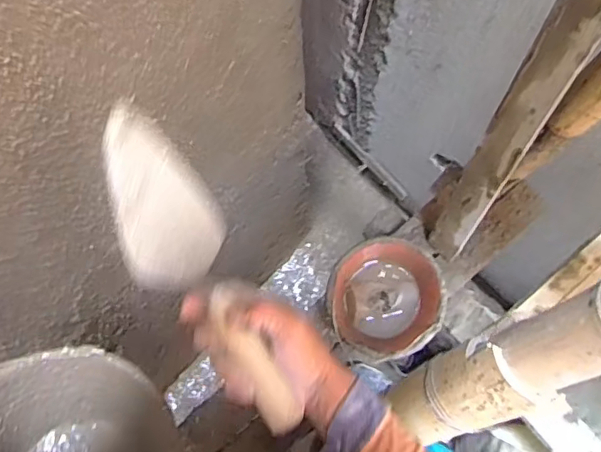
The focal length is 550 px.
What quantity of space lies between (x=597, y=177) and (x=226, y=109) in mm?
1064

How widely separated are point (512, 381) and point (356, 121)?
2.40 meters

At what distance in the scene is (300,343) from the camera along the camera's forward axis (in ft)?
1.49

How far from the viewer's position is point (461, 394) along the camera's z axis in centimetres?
58.7

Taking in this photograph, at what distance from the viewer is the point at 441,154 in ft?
7.23

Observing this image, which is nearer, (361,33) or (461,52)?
(461,52)

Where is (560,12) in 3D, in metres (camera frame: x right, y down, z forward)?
(0.358, -0.294, 0.760)

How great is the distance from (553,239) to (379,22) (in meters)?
0.95

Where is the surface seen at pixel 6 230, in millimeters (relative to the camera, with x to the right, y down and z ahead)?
(-441, 7, 824)

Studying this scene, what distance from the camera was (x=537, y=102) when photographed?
34.28 inches

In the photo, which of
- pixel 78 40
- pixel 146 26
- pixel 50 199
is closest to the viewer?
pixel 78 40

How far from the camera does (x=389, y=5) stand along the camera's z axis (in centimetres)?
182.1

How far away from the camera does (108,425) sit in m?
0.76

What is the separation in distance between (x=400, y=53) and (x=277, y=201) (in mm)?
696

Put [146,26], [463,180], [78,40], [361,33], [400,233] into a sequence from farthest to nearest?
[361,33]
[400,233]
[463,180]
[146,26]
[78,40]

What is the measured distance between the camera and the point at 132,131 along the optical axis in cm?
50.2

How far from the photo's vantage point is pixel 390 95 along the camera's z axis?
2234 millimetres

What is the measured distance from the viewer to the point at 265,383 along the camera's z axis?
46.2 cm

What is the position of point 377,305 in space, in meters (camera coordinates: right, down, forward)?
(0.168, 0.174, 1.197)

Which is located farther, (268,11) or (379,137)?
(379,137)

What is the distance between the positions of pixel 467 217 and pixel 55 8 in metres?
0.86

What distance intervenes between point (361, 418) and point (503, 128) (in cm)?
66.5

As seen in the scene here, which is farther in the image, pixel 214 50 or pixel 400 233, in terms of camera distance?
pixel 400 233
